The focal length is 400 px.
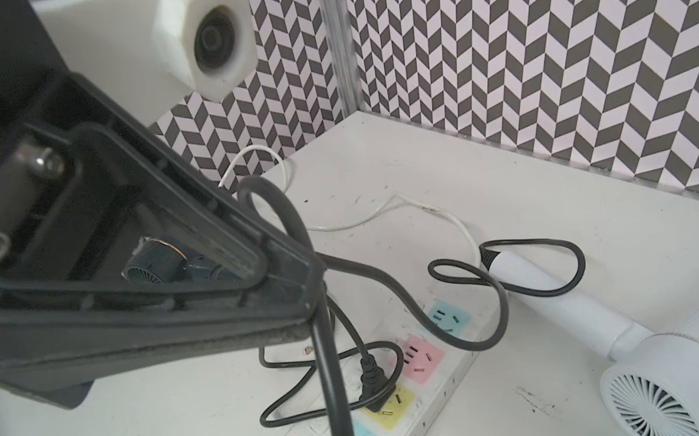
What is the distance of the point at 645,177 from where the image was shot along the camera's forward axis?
479mm

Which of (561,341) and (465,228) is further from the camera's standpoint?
(465,228)

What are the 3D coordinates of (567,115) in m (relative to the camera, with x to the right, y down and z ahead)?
(0.254, -0.108, 0.511)

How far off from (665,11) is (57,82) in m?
0.498

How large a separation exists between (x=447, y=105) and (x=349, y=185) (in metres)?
0.187

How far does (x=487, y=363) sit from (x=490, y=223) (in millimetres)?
175

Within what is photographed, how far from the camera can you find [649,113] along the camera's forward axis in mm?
453

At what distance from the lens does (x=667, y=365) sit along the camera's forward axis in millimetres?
237

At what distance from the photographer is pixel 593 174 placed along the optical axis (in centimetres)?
48.4

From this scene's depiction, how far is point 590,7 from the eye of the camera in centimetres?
45.3

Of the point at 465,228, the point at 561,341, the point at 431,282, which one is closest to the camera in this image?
the point at 561,341

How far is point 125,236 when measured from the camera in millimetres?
106

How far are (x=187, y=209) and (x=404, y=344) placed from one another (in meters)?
0.267

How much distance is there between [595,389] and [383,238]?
0.249 meters

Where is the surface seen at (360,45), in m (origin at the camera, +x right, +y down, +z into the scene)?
(0.016, -0.262, 0.705)

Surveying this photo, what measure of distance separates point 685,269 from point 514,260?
15.4 centimetres

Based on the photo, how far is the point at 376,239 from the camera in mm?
479

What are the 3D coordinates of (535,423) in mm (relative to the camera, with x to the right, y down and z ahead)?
(135, 142, 284)

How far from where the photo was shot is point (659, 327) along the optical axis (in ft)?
1.090

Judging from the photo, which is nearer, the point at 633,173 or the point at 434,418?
the point at 434,418

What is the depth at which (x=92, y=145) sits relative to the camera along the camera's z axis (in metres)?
0.096

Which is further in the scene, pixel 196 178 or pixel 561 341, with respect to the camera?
pixel 561 341

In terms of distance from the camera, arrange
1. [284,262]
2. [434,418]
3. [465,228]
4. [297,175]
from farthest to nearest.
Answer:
[297,175] > [465,228] > [434,418] > [284,262]
